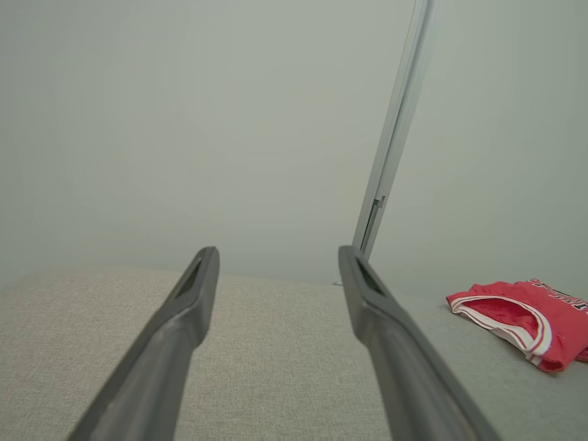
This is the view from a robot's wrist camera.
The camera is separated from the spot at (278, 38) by 66 centimetres.
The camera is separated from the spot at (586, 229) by 93 centimetres.
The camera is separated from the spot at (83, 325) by 32 centimetres.
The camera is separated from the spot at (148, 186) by 70 centimetres.
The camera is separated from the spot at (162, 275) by 47 centimetres.
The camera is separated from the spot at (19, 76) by 59 centimetres.
